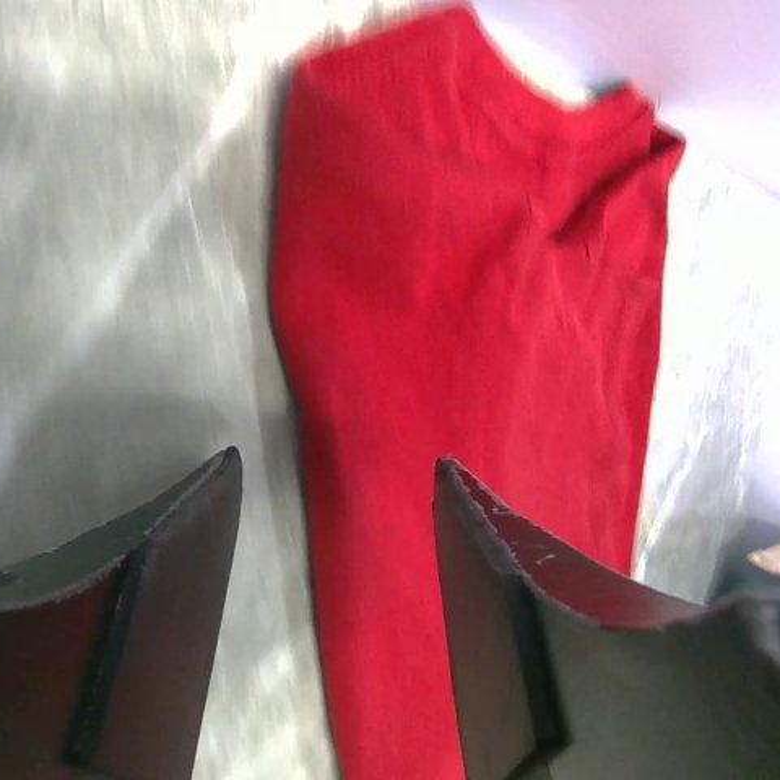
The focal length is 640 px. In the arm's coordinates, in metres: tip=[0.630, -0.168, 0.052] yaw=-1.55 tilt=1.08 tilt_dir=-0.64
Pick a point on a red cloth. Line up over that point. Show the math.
Red cloth: pixel (470, 234)
Where the gripper would land: (267, 454)
Offset right in the image ≈ 0.074 m
Offset up in the image ≈ 0.063 m
Image right, in the arm's axes = (cos(yaw), sin(yaw)) = (cos(-1.55), sin(-1.55)) = (0.021, -1.000)
Image up, in the arm's axes = (-sin(yaw), cos(yaw)) = (1.000, 0.021)
Move = offset right × image right + offset up × image up = 0.074 × (0.021, -1.000) + 0.063 × (1.000, 0.021) = (0.065, -0.073) m
Goal = tip + move = (0.630, -0.168) + (0.065, -0.073) = (0.695, -0.241) m
Distance to move = √(0.065² + (-0.073)²) = 0.098 m
Already lined up (within 0.02 m)? 0.098 ≥ 0.02, so no
